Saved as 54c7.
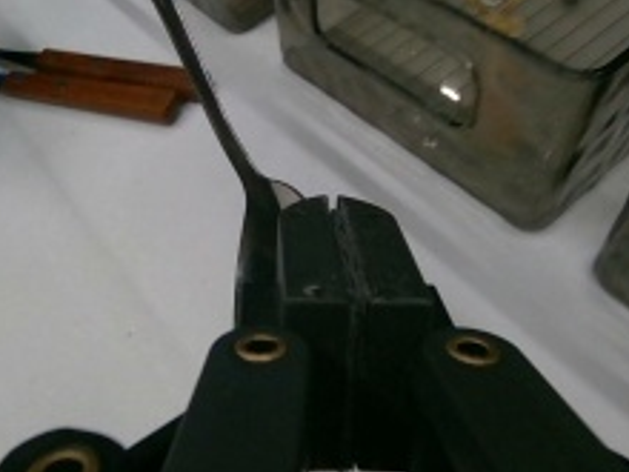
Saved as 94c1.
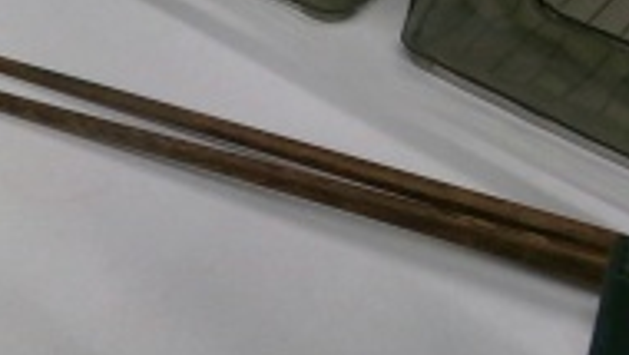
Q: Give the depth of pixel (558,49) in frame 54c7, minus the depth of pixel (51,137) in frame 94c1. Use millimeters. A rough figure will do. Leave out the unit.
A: 95
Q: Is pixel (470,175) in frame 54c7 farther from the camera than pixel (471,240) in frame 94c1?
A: yes
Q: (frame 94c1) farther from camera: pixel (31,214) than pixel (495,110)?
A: no
